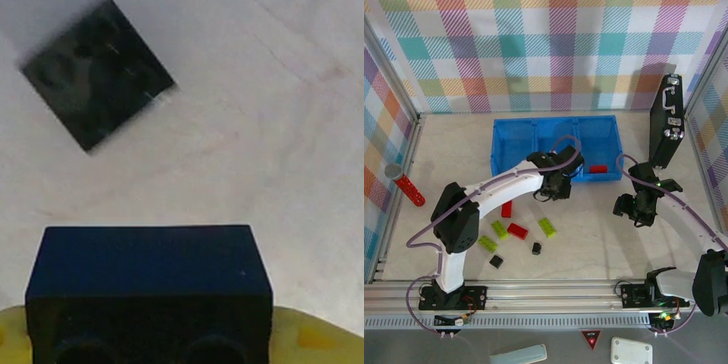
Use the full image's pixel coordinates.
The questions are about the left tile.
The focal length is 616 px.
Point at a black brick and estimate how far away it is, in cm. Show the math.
Pixel: (147, 277)
Edges: (33, 357), (267, 357)
Size in the image = 267 − 33 = 234 px
Actual size ≈ 3.0 cm
Depth = focal length × actual size / size in the image = 616 × 3.0 / 234 = 7.9 cm
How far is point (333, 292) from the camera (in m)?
0.195
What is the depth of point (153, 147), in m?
0.188
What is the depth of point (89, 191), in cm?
18.9
